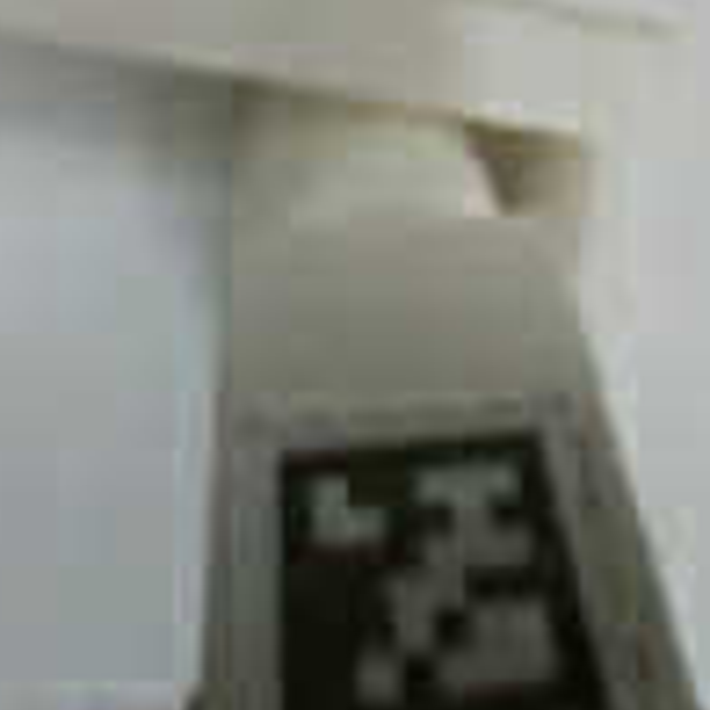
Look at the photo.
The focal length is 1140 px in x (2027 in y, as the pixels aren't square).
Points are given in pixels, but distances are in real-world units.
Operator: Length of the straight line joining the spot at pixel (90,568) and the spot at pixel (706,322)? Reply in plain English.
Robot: I get 3.1 inches.
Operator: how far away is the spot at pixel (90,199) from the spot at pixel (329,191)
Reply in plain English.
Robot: roughly 1.6 inches
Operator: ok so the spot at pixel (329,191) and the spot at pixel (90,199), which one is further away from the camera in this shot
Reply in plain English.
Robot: I'd go with the spot at pixel (90,199).
